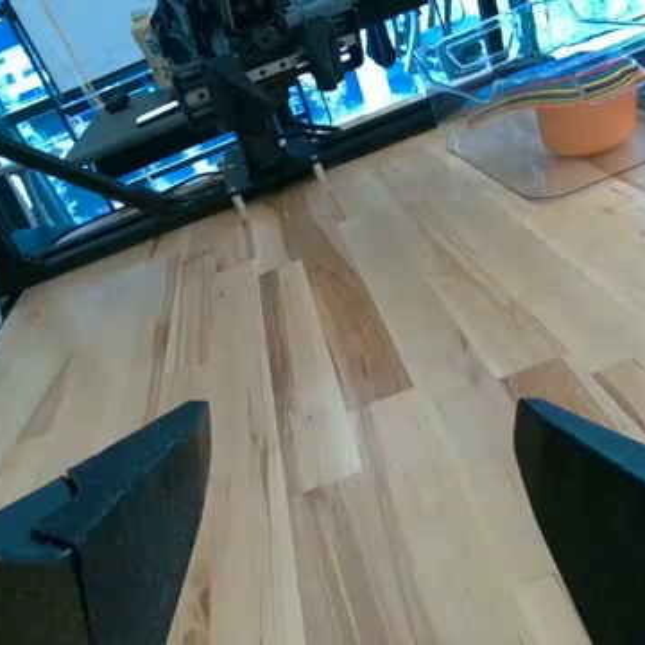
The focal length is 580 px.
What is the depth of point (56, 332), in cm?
60.8
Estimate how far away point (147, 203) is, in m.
0.731
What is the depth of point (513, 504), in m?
0.265
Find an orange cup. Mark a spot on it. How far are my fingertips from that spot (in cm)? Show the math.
Where the fingertips would meet: at (370, 423), depth: about 10.9 cm
Orange cup: at (586, 126), depth: about 47.8 cm
Forward = object depth - fingertip depth = 47.8 - 10.9 = 36.9 cm
Right of the fingertips: about 21.6 cm
Down from the fingertips: about -18.3 cm
Straight-line distance = sqrt(forward^2 + right^2 + down^2) = sqrt(36.9^2 + 21.6^2 + (-18.3)^2) = 46.5 cm
